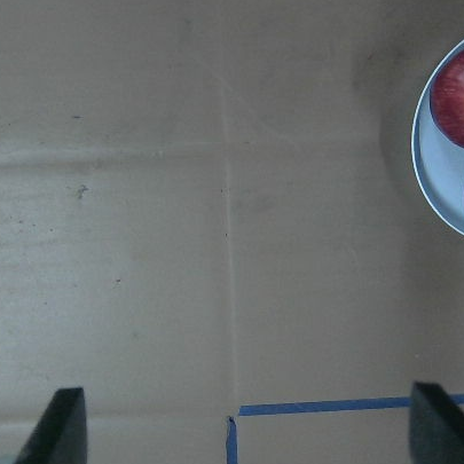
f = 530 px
what in-plane offset gets the end effector aligned with the plate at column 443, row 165 in the wrist cam view
Give it in centimetres. Reply in plain English.

Pointing the fingers straight at the plate calls for a shift of 17.9 cm to the right and 6.3 cm up.

Forward distance along the gripper's axis, fingertips to the plate in centimetres? Reply in plain English.

Counting only the direction the gripper points, the plate is ahead of the jaw tips by 28.1 cm.

